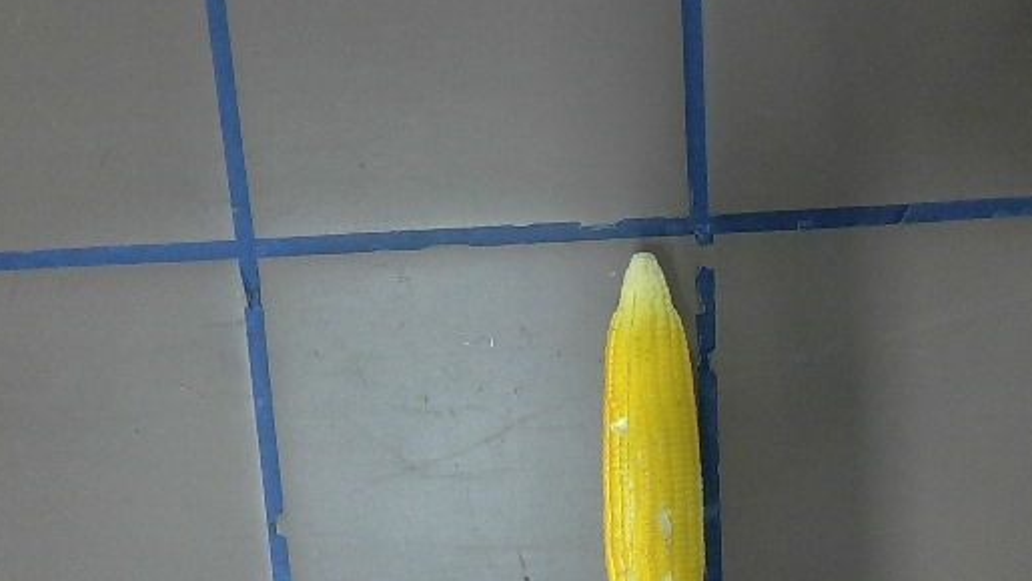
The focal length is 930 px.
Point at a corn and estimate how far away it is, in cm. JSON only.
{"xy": [652, 471], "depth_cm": 45.1}
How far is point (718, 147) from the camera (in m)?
0.471
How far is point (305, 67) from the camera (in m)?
0.470
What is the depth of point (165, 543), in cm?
51.8
